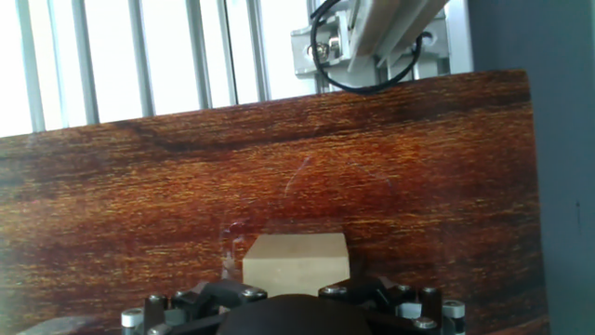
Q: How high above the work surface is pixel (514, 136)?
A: about 0.0 cm
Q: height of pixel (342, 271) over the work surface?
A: about 6.1 cm
